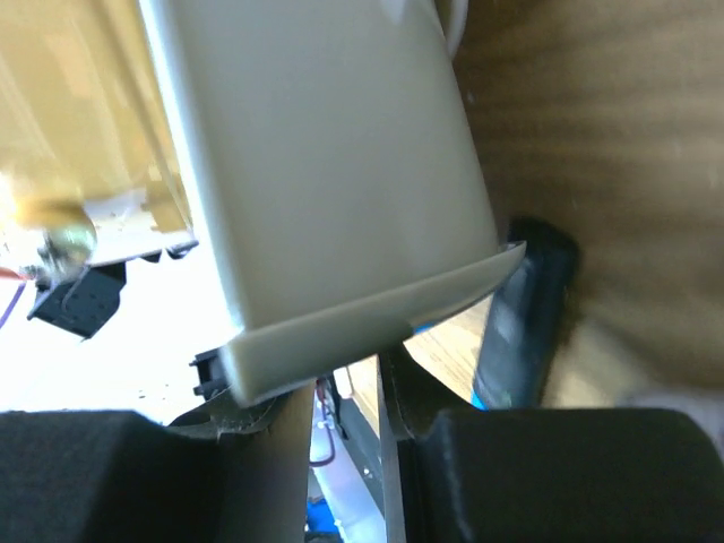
Find the depth of the drawer at <329, 170>. I'd say 0.089 m.
Find the depth of point <338, 121>. I'd say 0.091 m.
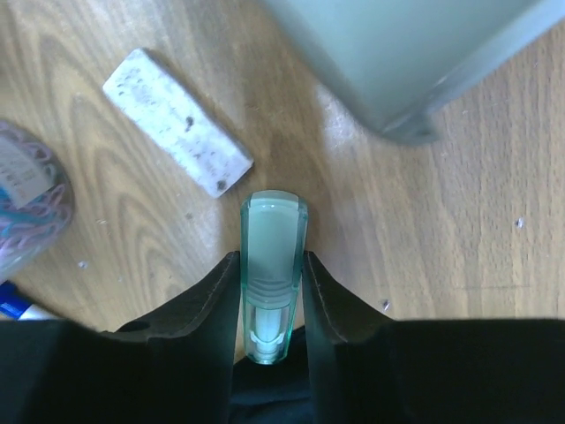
Find the depth of point <459, 89>. I'd say 0.128 m.
Find the depth of point <274, 34>. I'd say 0.120 m.
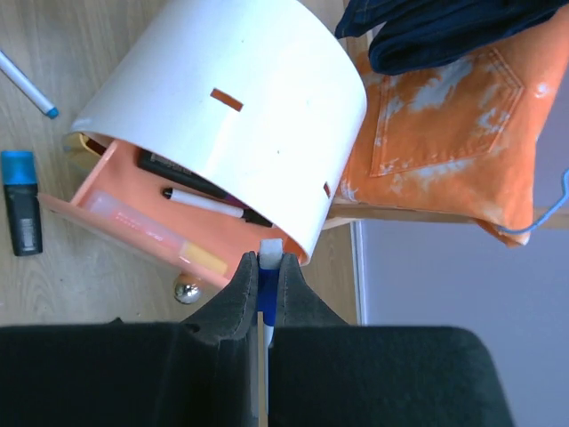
Find the depth of the blue-and-white pen at <269, 252>. I'd say 0.133 m.
Find the depth of point <468, 126>. I'd say 0.356 m.
